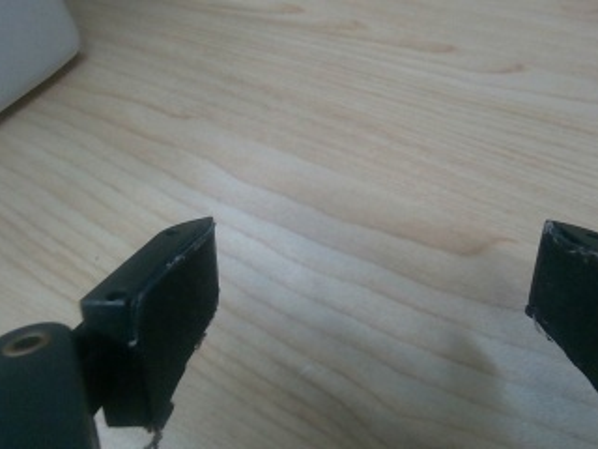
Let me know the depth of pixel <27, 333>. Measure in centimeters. 6.7
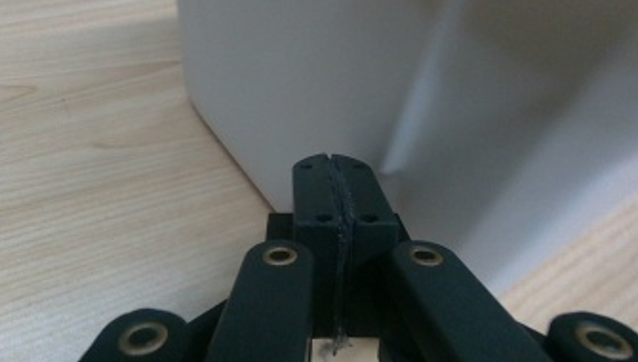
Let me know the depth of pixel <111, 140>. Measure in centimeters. 17.9
